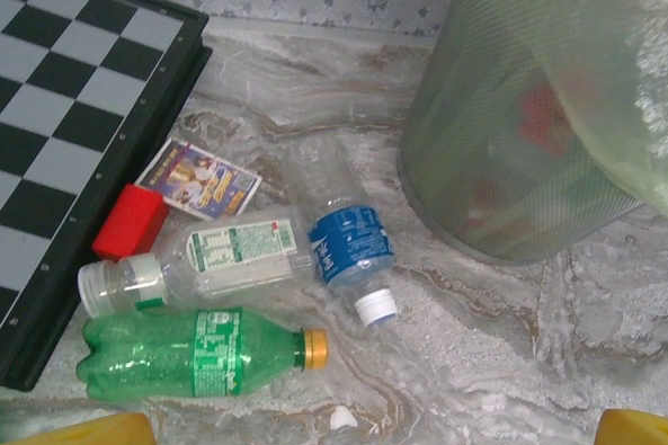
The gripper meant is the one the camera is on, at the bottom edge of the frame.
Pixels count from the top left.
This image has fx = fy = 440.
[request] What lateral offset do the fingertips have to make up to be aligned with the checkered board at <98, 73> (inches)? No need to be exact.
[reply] Estimate: 9 inches to the left.
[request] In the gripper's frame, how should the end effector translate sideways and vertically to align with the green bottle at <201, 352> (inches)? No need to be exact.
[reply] Shift 4 inches to the left and 4 inches down.
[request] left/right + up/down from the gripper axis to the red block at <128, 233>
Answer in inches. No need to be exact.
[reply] The sideways and vertical offset from the gripper's axis to the red block at <128, 233> is 7 inches to the left and 2 inches down.
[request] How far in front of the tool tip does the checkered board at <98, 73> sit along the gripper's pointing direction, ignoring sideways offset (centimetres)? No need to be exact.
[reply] Approx. 33 centimetres.
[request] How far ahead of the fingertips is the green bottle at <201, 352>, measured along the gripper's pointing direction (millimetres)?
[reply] Something like 164 millimetres.
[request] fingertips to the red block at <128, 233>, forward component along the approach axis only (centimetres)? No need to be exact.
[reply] 24 centimetres forward.
